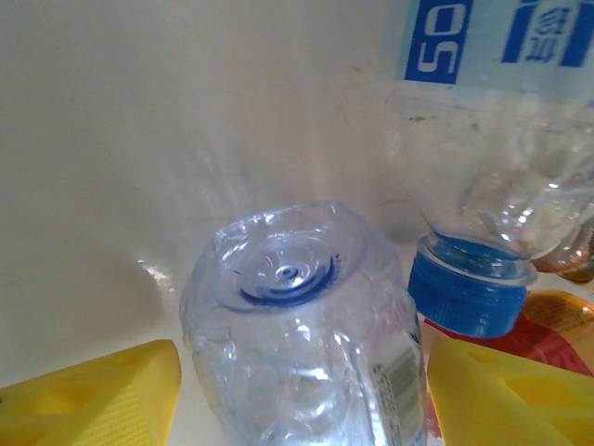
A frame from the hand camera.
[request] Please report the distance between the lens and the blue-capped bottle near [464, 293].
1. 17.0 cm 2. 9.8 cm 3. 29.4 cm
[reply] 2
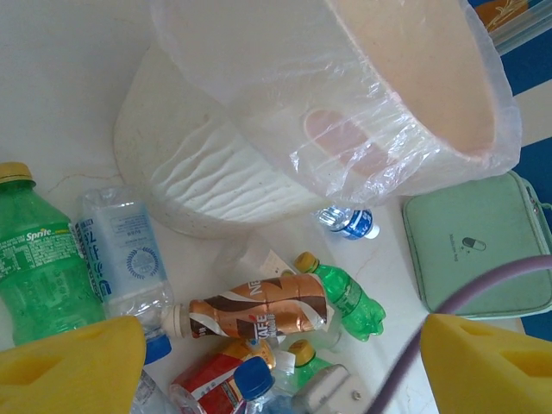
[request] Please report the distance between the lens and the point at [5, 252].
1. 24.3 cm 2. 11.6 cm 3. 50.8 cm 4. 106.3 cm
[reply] 1
